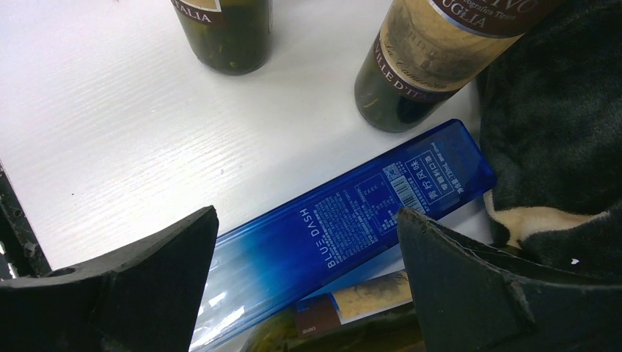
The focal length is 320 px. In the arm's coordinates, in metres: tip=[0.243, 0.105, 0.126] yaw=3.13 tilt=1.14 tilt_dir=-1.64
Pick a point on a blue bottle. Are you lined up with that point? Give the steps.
Blue bottle: pixel (296, 247)
Where the gripper would land if lowered vertically: (295, 224)
Error right in the image ≈ 0.000 m
Error up in the image ≈ -0.014 m
Image right, in the arm's axes = (cos(yaw), sin(yaw)) = (cos(3.13), sin(3.13)) = (-1.000, 0.012)
Image up, in the arm's axes = (-sin(yaw), cos(yaw)) = (-0.012, -1.000)
Move = error right · image right + error up · image up = 0.000 · (-1.000, 0.012) + (-0.014) · (-0.012, -1.000) = (0.000, 0.014) m
Target = tip + move = (0.243, 0.105) + (0.000, 0.014) = (0.243, 0.119) m
Length of the move = √(0.000² + 0.014²) = 0.014 m
Lined up (within 0.02 m)? 0.014 < 0.02, so yes
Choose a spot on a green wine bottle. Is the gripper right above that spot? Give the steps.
Green wine bottle: pixel (225, 25)
Where the gripper would land if lowered vertically: (295, 224)
Error right in the image ≈ -0.053 m
Error up in the image ≈ 0.137 m
Image right, in the arm's axes = (cos(yaw), sin(yaw)) = (cos(3.13), sin(3.13)) = (-1.000, 0.012)
Image up, in the arm's axes = (-sin(yaw), cos(yaw)) = (-0.012, -1.000)
Move = error right · image right + error up · image up = -0.053 · (-1.000, 0.012) + 0.137 · (-0.012, -1.000) = (0.051, -0.138) m
Target = tip + move = (0.243, 0.105) + (0.051, -0.138) = (0.294, -0.033) m
Length of the move = √(0.051² + (-0.138)²) = 0.147 m
Lined up (within 0.02 m)? 0.147 ≥ 0.02, so no
